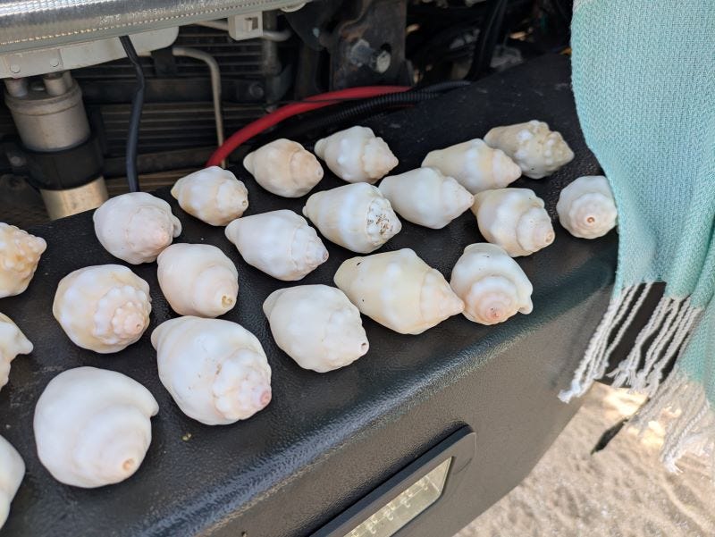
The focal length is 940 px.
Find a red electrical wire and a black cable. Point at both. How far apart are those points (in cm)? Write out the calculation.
Red electrical wire: pixel (294, 111), depth ≈ 81.0 cm
Black cable: pixel (372, 107), depth ≈ 81.2 cm
Gap across the image ≈ 6.7 cm
Depth gap = 81.2 - 81.0 = 0.2 cm
Straight-line distance = √(gap across the image² + depth gap²) = √(6.7² + 0.2²) = 6.7 cm
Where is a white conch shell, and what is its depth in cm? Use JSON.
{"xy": [399, 290], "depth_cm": 60.9}
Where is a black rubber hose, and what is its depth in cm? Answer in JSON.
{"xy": [135, 114], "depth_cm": 73.3}
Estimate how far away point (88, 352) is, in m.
0.599
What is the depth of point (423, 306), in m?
0.610
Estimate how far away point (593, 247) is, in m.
0.696
